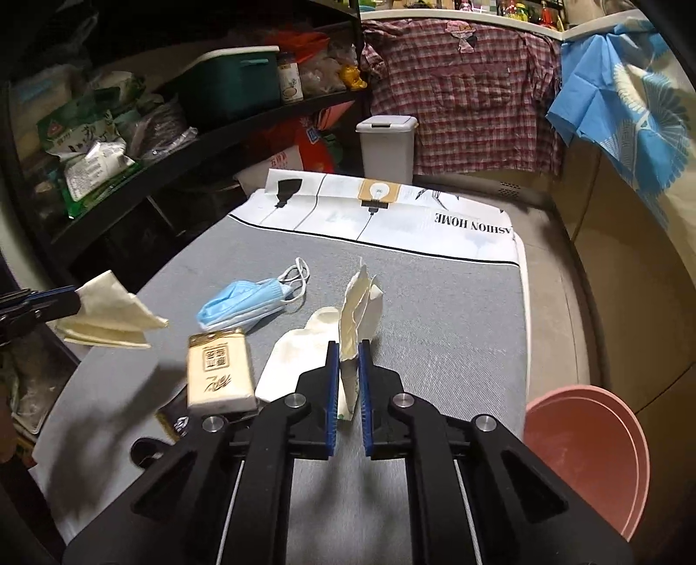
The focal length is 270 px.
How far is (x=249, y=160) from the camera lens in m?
0.583

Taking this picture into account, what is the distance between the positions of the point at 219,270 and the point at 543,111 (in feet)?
3.695

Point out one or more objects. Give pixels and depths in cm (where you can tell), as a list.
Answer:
- white wrapper (355, 304): 14.5 cm
- pink bin (587, 452)

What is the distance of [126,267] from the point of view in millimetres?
401

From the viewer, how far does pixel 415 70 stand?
2.488 ft

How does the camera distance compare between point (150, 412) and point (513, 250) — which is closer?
point (150, 412)

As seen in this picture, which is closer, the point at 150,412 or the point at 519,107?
the point at 150,412

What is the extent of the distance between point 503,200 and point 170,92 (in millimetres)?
1271

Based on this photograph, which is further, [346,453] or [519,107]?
[519,107]

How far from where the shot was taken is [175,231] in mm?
500

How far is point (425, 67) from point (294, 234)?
92.4 centimetres

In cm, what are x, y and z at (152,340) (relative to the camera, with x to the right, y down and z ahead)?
(-22.3, 6.4, 24.2)

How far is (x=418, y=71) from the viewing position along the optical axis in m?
0.759

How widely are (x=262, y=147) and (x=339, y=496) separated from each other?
29.35 inches

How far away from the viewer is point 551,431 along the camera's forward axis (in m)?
0.225

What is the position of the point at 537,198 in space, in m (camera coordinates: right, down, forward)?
(0.856, -0.392, 0.938)

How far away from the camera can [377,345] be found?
22.3cm

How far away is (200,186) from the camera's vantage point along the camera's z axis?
1.780 ft
